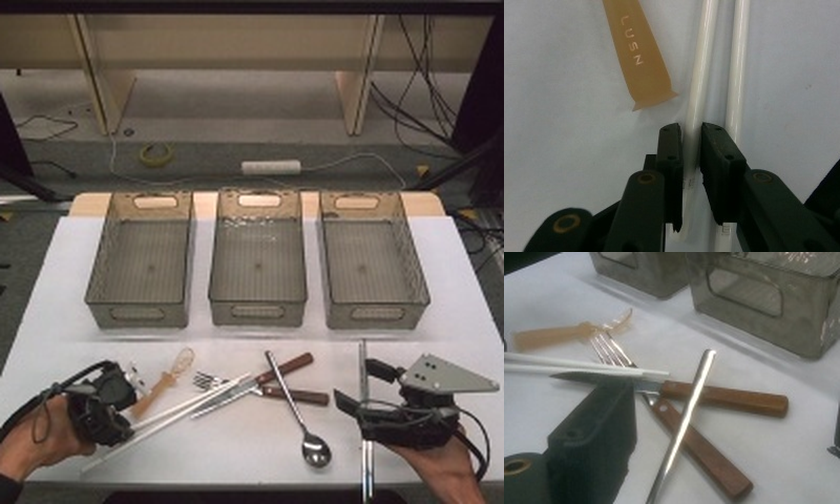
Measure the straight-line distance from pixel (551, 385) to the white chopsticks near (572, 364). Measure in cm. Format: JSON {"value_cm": 3}
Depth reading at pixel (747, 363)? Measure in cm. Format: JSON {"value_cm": 27}
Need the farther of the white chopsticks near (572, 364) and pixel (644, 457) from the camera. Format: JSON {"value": "white chopsticks near (572, 364)"}
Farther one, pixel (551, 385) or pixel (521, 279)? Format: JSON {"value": "pixel (521, 279)"}
